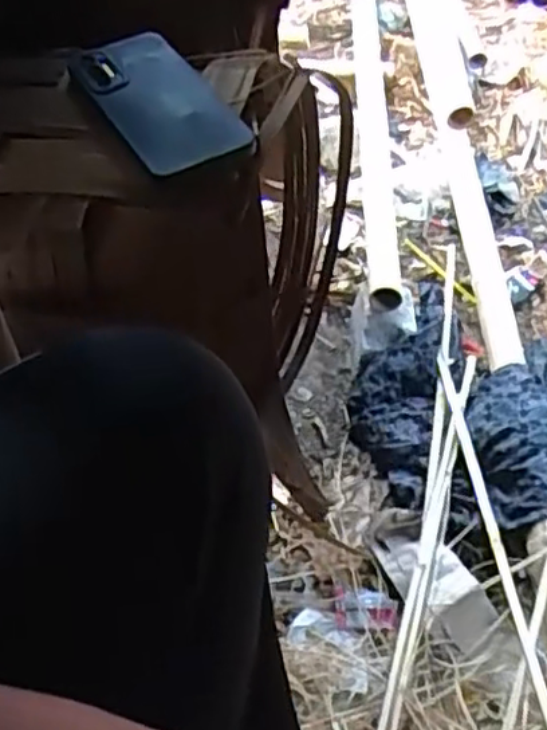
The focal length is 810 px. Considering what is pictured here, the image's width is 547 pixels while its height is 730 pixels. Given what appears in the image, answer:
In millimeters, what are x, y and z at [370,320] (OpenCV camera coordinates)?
(172, -81, 1453)

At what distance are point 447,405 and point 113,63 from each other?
97.6cm

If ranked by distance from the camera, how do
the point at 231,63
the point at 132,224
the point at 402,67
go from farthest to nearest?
the point at 402,67 > the point at 231,63 > the point at 132,224

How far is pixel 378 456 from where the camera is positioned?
53.95 inches

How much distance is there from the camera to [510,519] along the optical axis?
1.277m

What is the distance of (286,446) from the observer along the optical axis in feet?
2.208

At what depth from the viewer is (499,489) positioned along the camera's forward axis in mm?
1304

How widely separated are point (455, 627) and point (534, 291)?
725 mm

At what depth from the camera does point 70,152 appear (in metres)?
0.530

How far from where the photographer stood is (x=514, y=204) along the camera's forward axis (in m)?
1.774

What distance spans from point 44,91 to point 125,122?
0.249 ft

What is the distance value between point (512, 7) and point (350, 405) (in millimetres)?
1436

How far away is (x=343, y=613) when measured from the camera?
1229 millimetres

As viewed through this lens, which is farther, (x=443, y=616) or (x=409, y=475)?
(x=409, y=475)

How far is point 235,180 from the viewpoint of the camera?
0.511 metres

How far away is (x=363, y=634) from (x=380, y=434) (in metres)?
0.329

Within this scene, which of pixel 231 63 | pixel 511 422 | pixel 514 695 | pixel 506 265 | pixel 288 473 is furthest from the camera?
pixel 506 265

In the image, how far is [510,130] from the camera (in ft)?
6.325

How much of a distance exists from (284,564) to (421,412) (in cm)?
34.7

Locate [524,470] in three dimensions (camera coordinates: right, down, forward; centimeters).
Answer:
(38.5, 16.1, 128.6)

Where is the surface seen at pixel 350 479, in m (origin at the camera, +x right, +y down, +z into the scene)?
(0.127, 0.190, 1.368)

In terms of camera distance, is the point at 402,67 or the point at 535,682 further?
the point at 402,67

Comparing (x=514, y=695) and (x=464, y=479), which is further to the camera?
(x=464, y=479)
